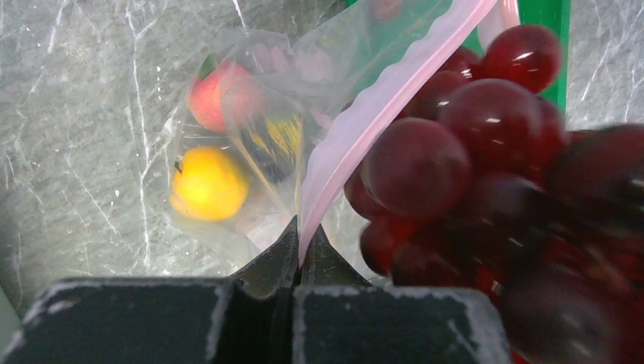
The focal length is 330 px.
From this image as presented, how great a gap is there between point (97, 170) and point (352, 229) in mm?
301

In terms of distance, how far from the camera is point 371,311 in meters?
0.032

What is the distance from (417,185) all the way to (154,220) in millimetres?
371

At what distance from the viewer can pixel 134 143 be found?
0.356 meters

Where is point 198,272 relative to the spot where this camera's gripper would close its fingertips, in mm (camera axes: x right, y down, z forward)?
(-144, 90, 247)

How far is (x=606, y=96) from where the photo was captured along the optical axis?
452 mm

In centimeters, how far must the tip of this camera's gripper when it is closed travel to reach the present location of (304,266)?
5.9

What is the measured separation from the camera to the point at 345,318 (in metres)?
0.032

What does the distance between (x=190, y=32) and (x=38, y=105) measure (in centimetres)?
17.2

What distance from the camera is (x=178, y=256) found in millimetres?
388

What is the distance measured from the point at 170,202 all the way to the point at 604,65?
0.593 metres

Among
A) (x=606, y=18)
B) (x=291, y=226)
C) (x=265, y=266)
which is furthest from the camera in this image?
(x=606, y=18)

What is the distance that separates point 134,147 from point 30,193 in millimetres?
119

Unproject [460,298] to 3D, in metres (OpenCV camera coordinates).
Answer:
(0.014, 0.012, 0.033)

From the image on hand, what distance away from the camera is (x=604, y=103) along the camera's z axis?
45.3cm

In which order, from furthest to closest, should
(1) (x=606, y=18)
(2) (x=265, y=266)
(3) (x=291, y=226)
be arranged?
(1) (x=606, y=18), (3) (x=291, y=226), (2) (x=265, y=266)

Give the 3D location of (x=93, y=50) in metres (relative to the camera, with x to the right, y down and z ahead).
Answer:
(-0.233, -0.138, 0.332)

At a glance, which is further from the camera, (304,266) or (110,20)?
(110,20)

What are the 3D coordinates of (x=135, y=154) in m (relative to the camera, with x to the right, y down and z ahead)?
(-0.204, -0.032, 0.358)

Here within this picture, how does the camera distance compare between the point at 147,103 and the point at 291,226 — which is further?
the point at 147,103

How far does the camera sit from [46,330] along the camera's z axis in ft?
0.102

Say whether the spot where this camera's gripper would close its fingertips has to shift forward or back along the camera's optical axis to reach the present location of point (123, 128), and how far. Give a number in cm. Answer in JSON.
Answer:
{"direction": "forward", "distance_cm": 20.2}

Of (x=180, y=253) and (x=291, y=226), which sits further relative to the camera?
(x=180, y=253)

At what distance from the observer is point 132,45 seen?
337 millimetres

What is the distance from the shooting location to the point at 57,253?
363 millimetres

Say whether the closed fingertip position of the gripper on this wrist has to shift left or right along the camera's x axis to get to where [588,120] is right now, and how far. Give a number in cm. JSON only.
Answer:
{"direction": "right", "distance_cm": 38.1}

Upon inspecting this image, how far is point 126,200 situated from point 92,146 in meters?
0.068
